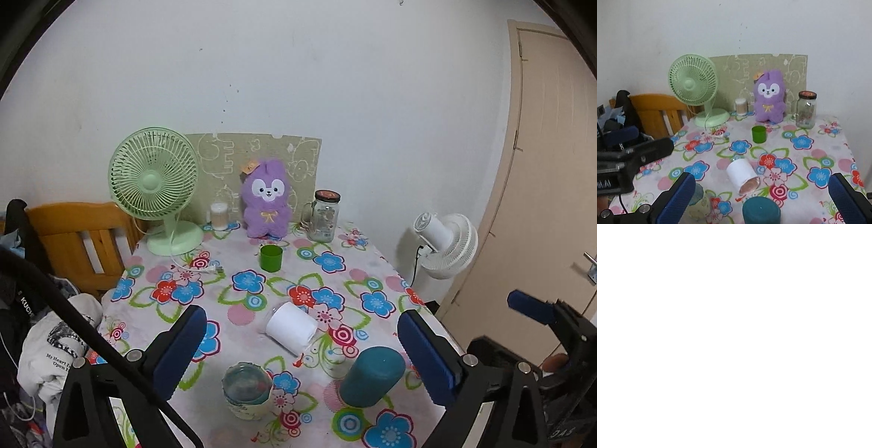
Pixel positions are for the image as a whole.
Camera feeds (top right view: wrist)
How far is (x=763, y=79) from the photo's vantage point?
0.68 meters

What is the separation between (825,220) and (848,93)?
0.59 meters

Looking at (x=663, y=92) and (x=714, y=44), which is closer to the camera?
(x=714, y=44)

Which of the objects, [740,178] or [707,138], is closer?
[740,178]

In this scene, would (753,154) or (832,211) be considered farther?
(753,154)

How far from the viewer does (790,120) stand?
0.69 m

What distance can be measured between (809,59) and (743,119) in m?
0.41

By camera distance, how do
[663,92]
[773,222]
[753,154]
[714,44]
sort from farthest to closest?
[663,92] → [714,44] → [753,154] → [773,222]

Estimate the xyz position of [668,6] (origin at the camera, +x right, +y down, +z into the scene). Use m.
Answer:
(-0.388, -0.583, 0.707)

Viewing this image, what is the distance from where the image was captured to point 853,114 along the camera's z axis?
636 millimetres

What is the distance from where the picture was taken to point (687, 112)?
2.921ft

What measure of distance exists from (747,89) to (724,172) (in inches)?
17.46

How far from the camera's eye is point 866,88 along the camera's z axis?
565 millimetres

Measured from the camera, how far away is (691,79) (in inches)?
23.41

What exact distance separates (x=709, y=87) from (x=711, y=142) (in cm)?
21.1

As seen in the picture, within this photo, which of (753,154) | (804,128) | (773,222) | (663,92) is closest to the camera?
(773,222)

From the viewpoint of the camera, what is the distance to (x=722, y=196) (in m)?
0.37

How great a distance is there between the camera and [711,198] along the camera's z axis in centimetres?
36.8

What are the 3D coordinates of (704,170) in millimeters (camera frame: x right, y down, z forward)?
(-96, 174, 468)

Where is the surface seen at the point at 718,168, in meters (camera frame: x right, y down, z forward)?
(-0.052, 0.168, 0.468)

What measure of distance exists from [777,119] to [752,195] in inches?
15.10

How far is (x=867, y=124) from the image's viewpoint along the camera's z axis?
0.62m

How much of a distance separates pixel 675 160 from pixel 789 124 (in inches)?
18.80
